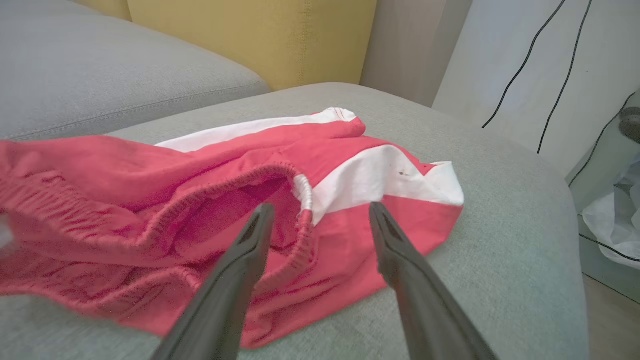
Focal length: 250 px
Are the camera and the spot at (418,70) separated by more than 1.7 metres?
No
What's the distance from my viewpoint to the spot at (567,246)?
0.229 metres
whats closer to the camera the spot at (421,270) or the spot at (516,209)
The spot at (421,270)
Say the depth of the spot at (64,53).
0.483 metres
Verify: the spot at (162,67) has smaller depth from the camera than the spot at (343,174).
No
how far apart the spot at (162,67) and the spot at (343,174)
0.542 metres
